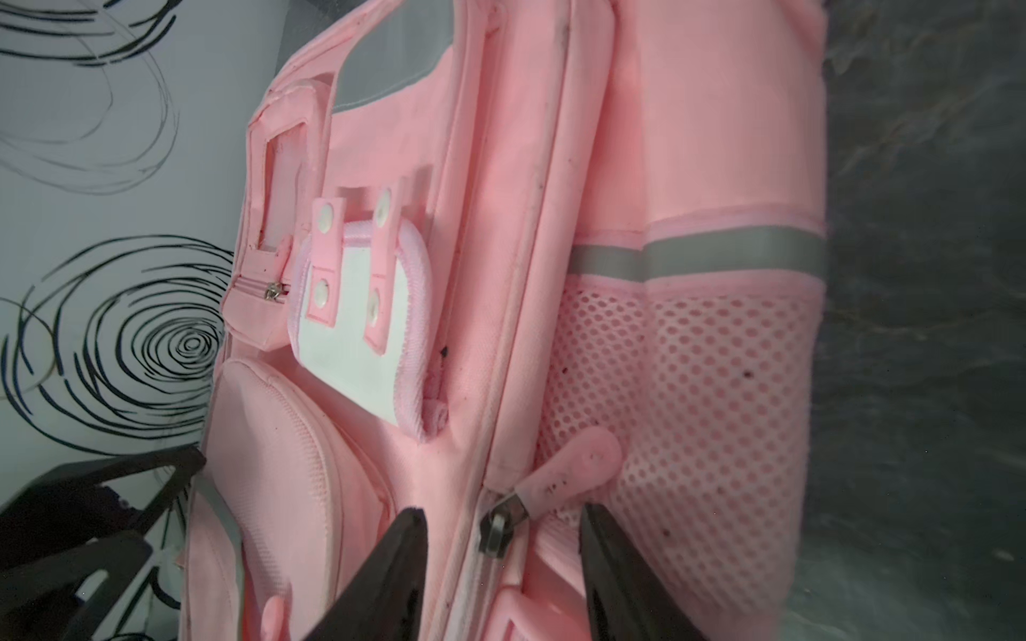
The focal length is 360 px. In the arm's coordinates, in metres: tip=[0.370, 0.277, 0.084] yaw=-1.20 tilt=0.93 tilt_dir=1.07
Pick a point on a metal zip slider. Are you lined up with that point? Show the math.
Metal zip slider: pixel (495, 526)
Spot straight below the gripper: (509, 517)
Offset right in the image: about -0.003 m
Offset up in the image: about -0.003 m
Image right, in the arm's axes = (cos(yaw), sin(yaw)) = (cos(-1.20), sin(-1.20)) = (0.362, -0.932)
Image up, in the arm's axes = (-sin(yaw), cos(yaw)) = (0.932, 0.362)
Move = offset right * image right + offset up * image up = -0.003 * (0.362, -0.932) + (-0.003) * (0.932, 0.362) = (-0.004, 0.002) m
Goal = tip + move = (0.370, 0.277) + (-0.004, 0.002) = (0.366, 0.279) m
Distance to move = sqrt((-0.004)^2 + 0.002^2) = 0.004 m
Lined up (within 0.02 m)? 0.004 < 0.02, so yes
